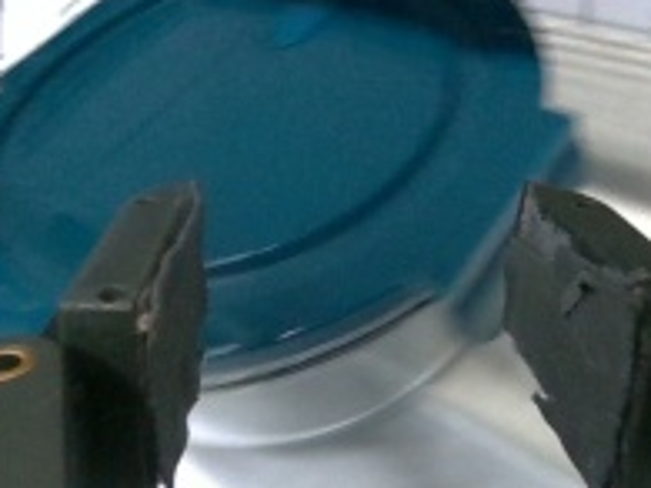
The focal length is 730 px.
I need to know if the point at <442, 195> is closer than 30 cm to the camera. yes
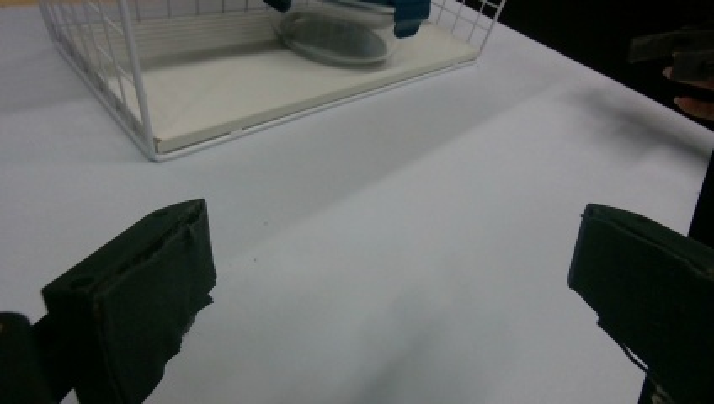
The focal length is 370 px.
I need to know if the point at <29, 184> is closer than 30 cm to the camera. yes
